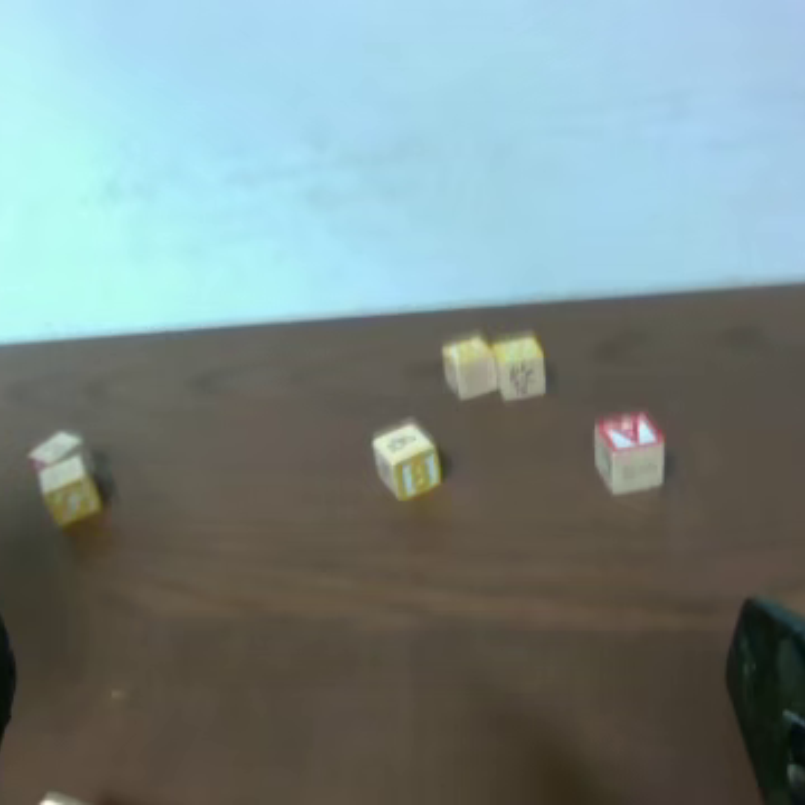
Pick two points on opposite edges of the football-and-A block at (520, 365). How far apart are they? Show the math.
True size ≈ 4.3 cm
Opposite edges: (515, 335), (526, 397)
Size in pixels = sqrt((526 - 515)^2 + (397 - 335)^2) = 63 px
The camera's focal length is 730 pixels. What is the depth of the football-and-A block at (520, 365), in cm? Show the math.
Distance = focal length * true size / size in pixels = 730 * 4.3 / 63 = 49.8 cm
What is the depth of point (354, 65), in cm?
54.5
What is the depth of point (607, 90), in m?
0.513
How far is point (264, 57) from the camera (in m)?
0.558
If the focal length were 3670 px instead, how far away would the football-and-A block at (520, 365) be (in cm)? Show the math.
Distance = focal length * true size / size in pixels = 3670 * 4.3 / 63 = 250.5 cm
